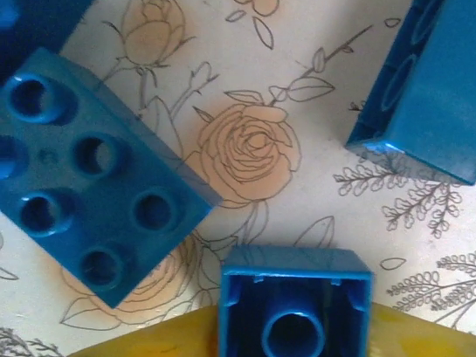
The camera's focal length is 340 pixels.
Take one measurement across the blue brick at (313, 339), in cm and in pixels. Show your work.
Actual size ≈ 3.1 cm
Endpoints: (218, 332), (367, 343)
Size in pixels = sqrt((367 - 218)^2 + (343 - 332)^2) = 149 px
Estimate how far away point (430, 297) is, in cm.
9.6
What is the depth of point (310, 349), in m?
0.074
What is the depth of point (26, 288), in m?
0.092
